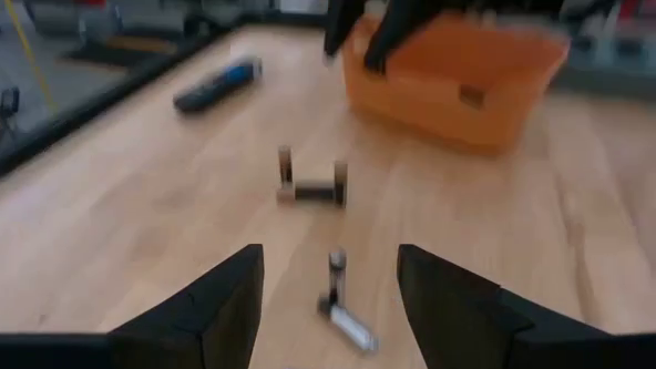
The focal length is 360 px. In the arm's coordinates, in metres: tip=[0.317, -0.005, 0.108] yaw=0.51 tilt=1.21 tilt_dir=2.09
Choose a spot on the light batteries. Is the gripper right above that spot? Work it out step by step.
Light batteries: at (348, 326)
Spot straight below the gripper: below the picture
Error right in the picture ≈ 0.014 m
Error up in the picture ≈ 0.045 m
Picture right, in the arm's axes = (cos(yaw), sin(yaw)) = (cos(0.51), sin(0.51)) = (0.873, 0.488)
Picture up, in the arm's axes = (-sin(yaw), cos(yaw)) = (-0.488, 0.873)
Move = error right × picture right + error up × picture up = 0.014 × (0.873, 0.488) + 0.045 × (-0.488, 0.873) = (-0.010, 0.046) m
New position = tip + move = (0.317, -0.005) + (-0.010, 0.046) = (0.307, 0.041) m
Distance to move = √((-0.010)² + 0.046²) = 0.047 m
Lined up (within 0.02 m)? 0.047 ≥ 0.02, so no
